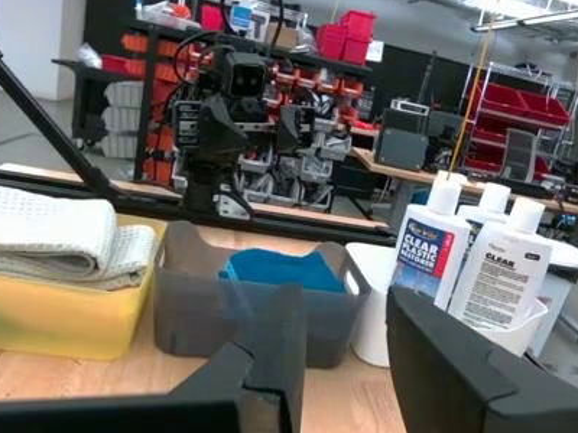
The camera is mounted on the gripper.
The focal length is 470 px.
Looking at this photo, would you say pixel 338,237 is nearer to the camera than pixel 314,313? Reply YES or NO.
NO
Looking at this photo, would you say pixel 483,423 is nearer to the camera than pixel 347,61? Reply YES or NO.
YES
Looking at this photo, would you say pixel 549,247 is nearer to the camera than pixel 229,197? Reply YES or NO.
YES
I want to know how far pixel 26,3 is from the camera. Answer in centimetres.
440.1
